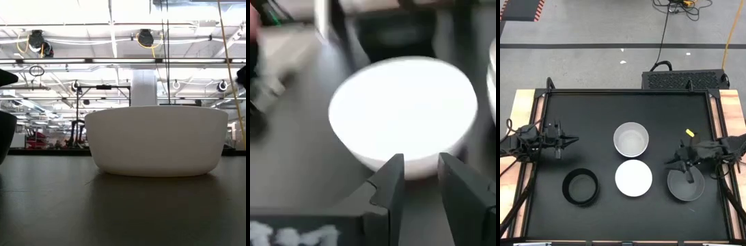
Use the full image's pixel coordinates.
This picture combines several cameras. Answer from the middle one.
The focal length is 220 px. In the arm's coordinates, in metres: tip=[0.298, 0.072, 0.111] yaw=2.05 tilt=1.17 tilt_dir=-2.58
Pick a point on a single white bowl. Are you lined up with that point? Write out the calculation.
Single white bowl: pixel (402, 113)
Where the gripper would land if it went straight down: (437, 245)
Error right in the image ≈ -0.029 m
Error up in the image ≈ 0.167 m
Image right, in the arm's axes = (cos(yaw), sin(yaw)) = (cos(2.05), sin(2.05)) = (-0.461, 0.887)
Image up, in the arm's axes = (-sin(yaw), cos(yaw)) = (-0.887, -0.461)
Move = error right × image right + error up × image up = -0.029 × (-0.461, 0.887) + 0.167 × (-0.887, -0.461) = (-0.135, -0.103) m
New position = tip + move = (0.298, 0.072) + (-0.135, -0.103) = (0.163, -0.031) m
Distance to move = √((-0.135)² + (-0.103)²) = 0.170 m
Lined up (within 0.02 m)? 0.170 ≥ 0.02, so no
